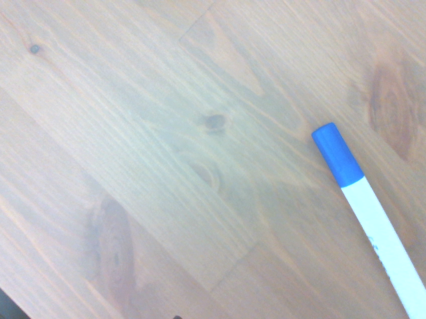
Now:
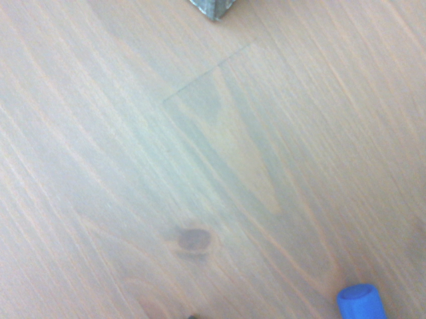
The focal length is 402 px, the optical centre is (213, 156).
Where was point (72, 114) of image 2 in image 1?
[126, 60]
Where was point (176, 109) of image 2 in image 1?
[187, 43]
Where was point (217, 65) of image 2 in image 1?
[207, 10]
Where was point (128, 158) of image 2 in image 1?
[165, 80]
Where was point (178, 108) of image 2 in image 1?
[188, 42]
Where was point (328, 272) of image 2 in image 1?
[300, 124]
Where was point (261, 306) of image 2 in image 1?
[263, 153]
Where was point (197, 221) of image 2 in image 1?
[214, 110]
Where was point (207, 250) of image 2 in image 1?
[224, 126]
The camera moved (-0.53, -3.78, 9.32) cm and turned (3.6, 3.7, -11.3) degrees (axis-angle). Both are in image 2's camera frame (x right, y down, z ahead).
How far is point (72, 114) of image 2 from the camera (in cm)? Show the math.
In image 1: (126, 60)
Lens distortion: small
With the camera's turn undone = (126, 60) rotated by (-3.6, -3.7, 11.3) degrees = (118, 67)
Disparity in y = 67 - 114 = -47 px
Pixels from centre = 67 - 156 = -89 px
Depth = (focal length · move down - pixels from centre · move ahead) / disparity = (402 · (-3.78) - (-89) · 9.32) / (-47) = (-1519.56 - (-829.48)) / (-47) = -690.08 / (-47) = 14.7 cm
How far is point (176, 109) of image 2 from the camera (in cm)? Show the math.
In image 1: (187, 43)
Lens distortion: small
With the camera's turn undone = (187, 43) rotated by (-3.6, -3.7, 11.3) degrees = (182, 64)
Disparity in y = 64 - 109 = -45 px
Pixels from centre = 64 - 156 = -92 px
Depth = (focal length · move down - pixels from centre · move ahead) / disparity = (402 · (-3.78) - (-92) · 9.32) / (-45) = (-1519.56 - (-857.44)) / (-45) = -662.12 / (-45) = 14.7 cm
